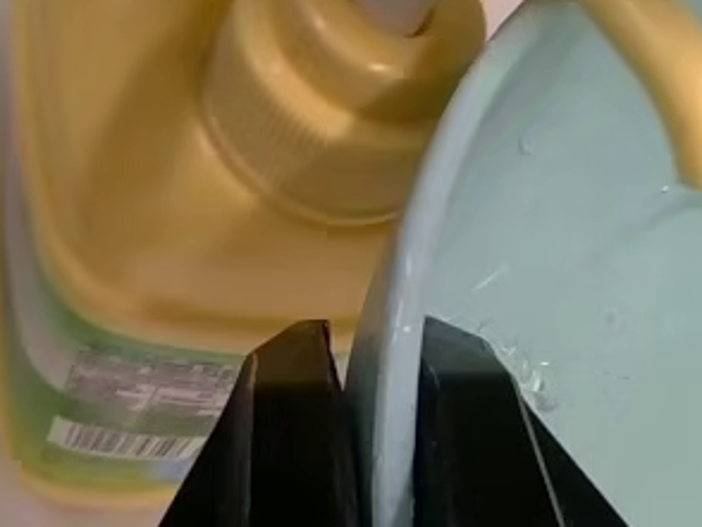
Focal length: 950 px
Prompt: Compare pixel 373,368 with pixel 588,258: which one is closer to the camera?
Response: pixel 373,368

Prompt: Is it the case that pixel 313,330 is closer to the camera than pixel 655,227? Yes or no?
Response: yes

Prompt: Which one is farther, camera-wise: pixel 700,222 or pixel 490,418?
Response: pixel 700,222

